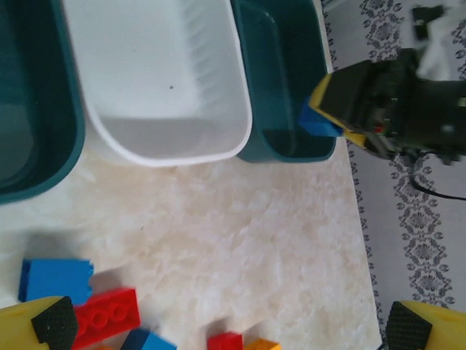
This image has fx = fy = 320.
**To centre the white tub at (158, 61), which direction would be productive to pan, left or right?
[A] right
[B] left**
B

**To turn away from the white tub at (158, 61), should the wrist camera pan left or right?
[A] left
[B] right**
B

